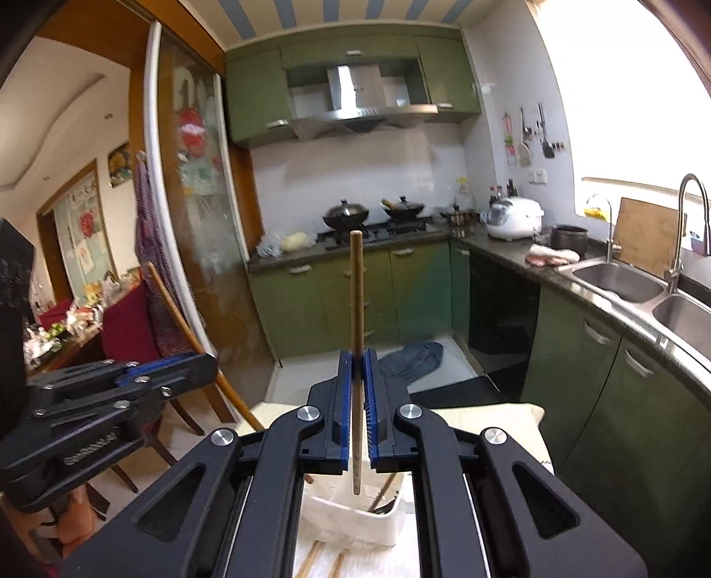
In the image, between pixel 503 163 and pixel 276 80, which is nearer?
pixel 276 80

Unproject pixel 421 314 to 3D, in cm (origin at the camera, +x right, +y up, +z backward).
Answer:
(46.9, -14.2, -184.4)

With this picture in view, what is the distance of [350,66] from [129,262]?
2.642 metres

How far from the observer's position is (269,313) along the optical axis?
5.788 feet

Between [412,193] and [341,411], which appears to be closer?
[341,411]

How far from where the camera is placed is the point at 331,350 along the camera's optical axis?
191.1 cm

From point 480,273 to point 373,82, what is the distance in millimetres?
1459

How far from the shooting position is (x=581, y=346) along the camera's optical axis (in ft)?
2.055

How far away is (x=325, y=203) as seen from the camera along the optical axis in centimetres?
203.7

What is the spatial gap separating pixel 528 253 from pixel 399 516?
3.273 feet

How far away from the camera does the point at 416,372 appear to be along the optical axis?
167.5cm

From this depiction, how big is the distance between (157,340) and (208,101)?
1390mm

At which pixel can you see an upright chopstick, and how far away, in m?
(357, 303), 0.118 m

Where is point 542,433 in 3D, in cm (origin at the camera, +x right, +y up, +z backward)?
(79.2, -58.4, -82.9)

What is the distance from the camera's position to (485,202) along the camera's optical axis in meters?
1.834

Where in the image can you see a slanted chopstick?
(178, 311)

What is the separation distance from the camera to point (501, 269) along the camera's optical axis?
3.561ft

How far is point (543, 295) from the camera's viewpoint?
0.816m

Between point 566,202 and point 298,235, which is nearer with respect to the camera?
point 566,202

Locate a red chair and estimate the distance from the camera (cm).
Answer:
(129, 329), 84.8 cm
